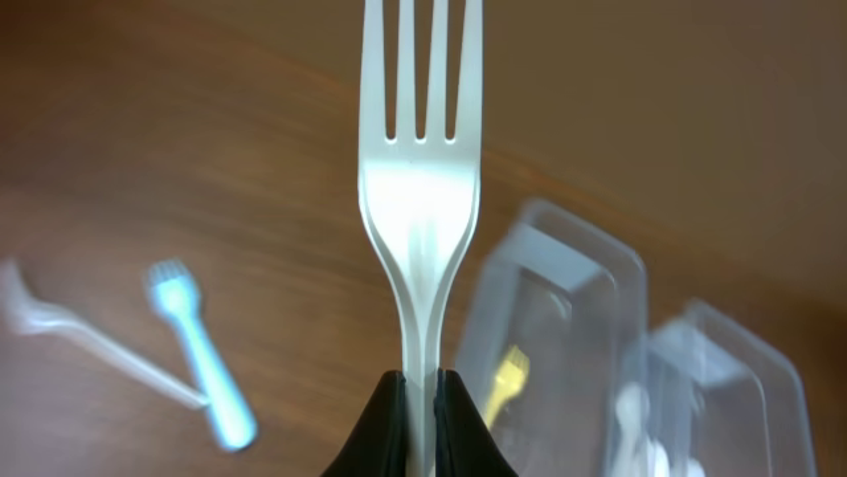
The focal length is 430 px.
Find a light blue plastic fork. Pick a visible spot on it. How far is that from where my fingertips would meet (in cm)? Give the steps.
Where the fingertips would meet: pixel (420, 392), depth ≈ 9.5 cm
Light blue plastic fork: pixel (172, 286), depth ≈ 33.6 cm
Forward = object depth - fingertip depth = 33.6 - 9.5 = 24.1 cm
Right of the fingertips ≈ -19.8 cm
Down from the fingertips ≈ 0.3 cm
Distance = sqrt(forward^2 + right^2 + down^2) = sqrt(24.1^2 + (-19.8)^2 + 0.3^2) = 31.2 cm
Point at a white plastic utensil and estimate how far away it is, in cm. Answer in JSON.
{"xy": [418, 172], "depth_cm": 9.4}
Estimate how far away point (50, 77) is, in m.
0.391
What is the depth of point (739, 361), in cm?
43.0
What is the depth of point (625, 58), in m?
0.436
